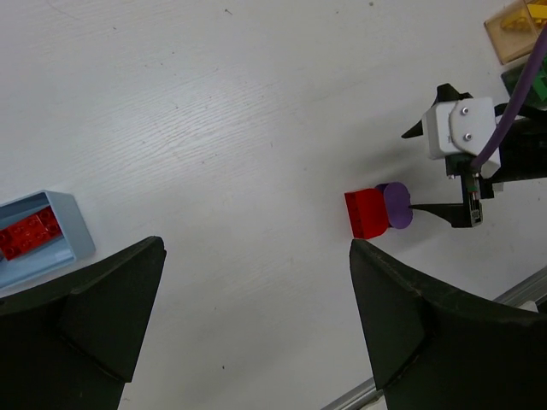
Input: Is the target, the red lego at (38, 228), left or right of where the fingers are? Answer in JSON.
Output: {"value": "left"}
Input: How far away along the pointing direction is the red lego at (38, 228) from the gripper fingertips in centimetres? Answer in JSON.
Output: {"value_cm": 12.3}
